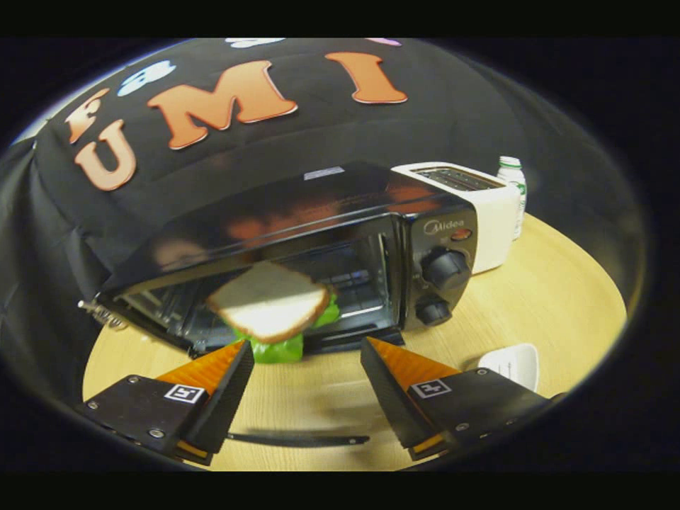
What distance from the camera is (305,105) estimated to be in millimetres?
426

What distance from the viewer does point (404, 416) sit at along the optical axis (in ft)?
0.23

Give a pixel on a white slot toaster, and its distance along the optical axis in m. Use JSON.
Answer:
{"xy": [483, 212], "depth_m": 0.239}

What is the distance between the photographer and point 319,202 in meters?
0.20

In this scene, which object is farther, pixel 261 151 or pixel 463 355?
pixel 261 151

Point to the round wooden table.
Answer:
(554, 297)

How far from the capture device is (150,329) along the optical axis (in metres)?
0.19

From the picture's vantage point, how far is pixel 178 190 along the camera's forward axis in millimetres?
507

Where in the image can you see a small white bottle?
(512,177)

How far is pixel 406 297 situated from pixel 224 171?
545 millimetres

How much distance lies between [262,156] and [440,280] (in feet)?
1.69

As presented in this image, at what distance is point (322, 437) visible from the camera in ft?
0.56

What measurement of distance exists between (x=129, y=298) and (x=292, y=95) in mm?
541

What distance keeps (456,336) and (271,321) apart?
0.715 ft

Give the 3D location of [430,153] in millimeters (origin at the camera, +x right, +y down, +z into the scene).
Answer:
(260, -320, 553)

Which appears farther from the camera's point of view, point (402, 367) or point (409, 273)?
point (409, 273)

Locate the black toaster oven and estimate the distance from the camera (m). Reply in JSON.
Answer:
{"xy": [334, 212], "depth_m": 0.170}

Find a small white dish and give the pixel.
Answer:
(513, 363)

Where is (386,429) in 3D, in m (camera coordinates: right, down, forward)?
(0.059, 0.204, 0.170)

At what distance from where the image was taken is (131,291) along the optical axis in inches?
5.77

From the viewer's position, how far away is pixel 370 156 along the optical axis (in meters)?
0.55

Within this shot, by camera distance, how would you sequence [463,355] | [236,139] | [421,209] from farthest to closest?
[236,139] → [463,355] → [421,209]
